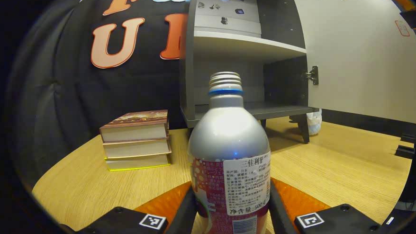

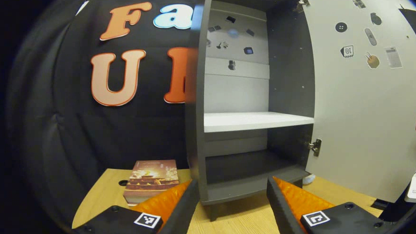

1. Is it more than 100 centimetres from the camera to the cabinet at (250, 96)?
nope
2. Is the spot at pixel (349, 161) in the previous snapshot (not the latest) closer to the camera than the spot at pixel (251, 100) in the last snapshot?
yep
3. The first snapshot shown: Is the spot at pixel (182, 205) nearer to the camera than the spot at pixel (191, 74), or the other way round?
the spot at pixel (182, 205)
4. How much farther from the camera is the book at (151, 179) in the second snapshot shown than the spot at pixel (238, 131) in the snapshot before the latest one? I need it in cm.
31.4 centimetres
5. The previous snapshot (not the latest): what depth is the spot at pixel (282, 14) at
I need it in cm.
40.4 centimetres
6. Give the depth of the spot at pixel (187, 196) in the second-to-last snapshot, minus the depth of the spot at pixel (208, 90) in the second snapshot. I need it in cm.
-46.9 centimetres
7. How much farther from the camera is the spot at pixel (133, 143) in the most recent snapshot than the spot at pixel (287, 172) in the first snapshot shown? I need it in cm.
44.2 centimetres
